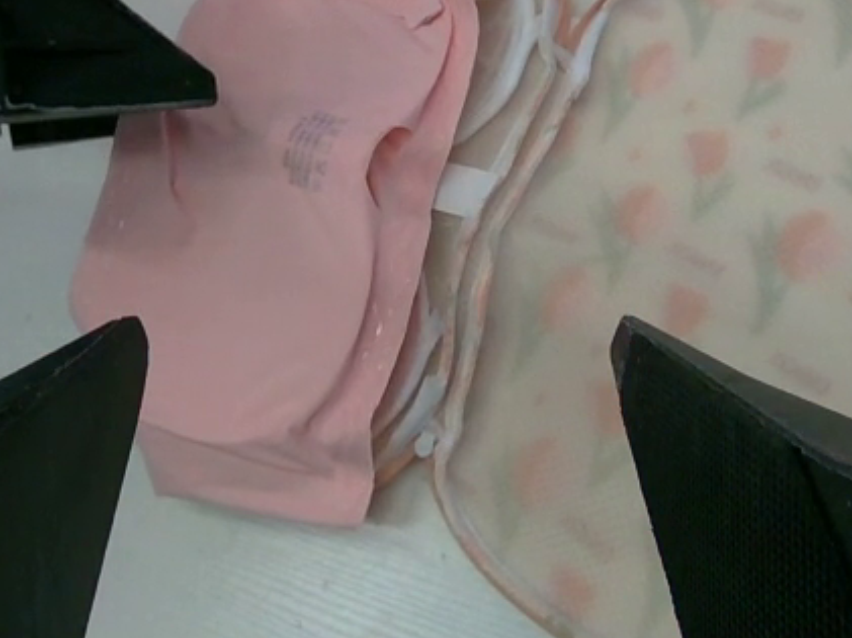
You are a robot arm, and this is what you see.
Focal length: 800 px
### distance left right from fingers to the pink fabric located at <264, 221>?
Left: 5.1 centimetres.

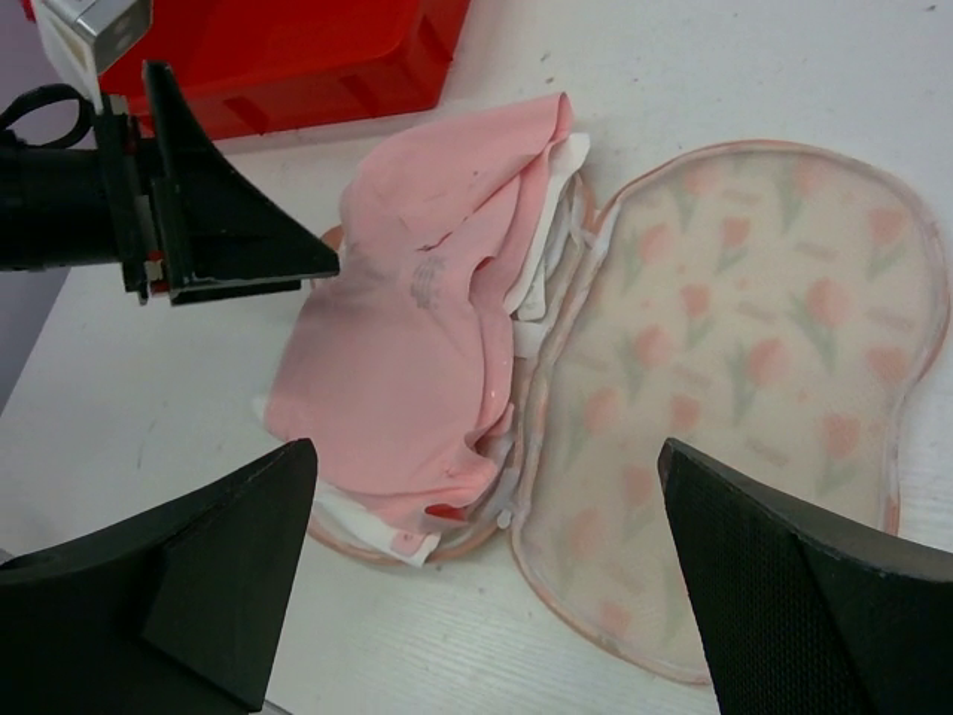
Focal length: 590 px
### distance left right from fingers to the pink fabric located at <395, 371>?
Left: 5.6 centimetres.

